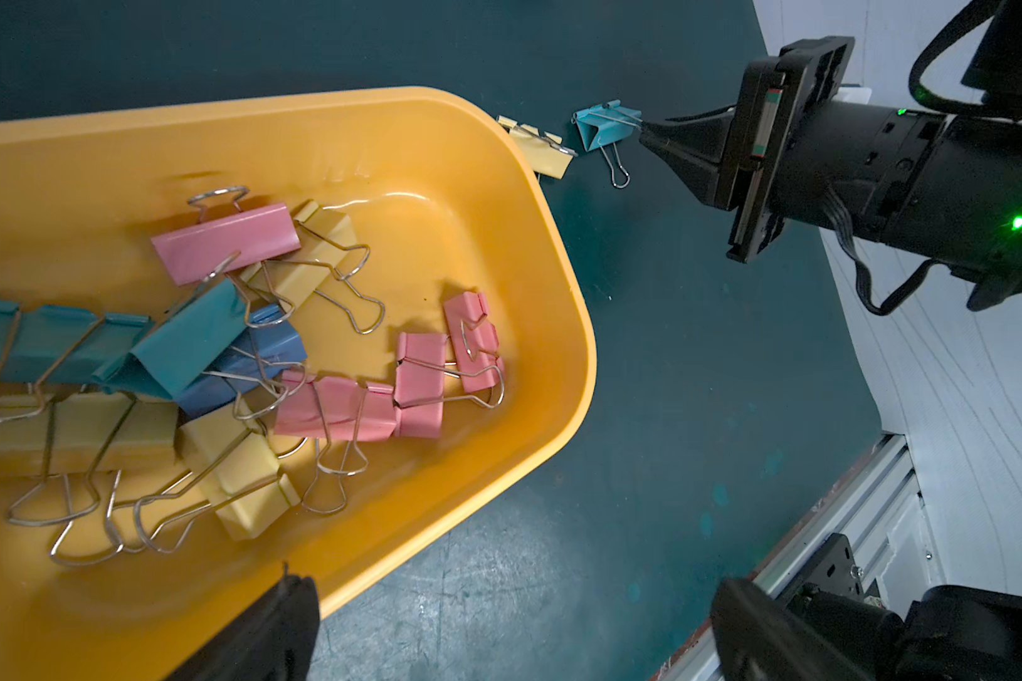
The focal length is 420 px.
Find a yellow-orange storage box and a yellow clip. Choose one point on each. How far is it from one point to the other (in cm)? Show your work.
Yellow-orange storage box: at (442, 163), depth ≈ 21.5 cm
Yellow clip: at (540, 150), depth ≈ 26.8 cm
Difference across the image ≈ 6.1 cm
Depth difference = 26.8 − 21.5 = 5.3 cm
Straight-line distance = √(difference across the image² + depth difference²) = √(6.1² + 5.3²) = 8.1 cm
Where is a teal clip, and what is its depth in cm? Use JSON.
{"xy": [600, 127], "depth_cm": 30.2}
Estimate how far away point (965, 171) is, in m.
0.172
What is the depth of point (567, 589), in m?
0.259
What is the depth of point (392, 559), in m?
0.149
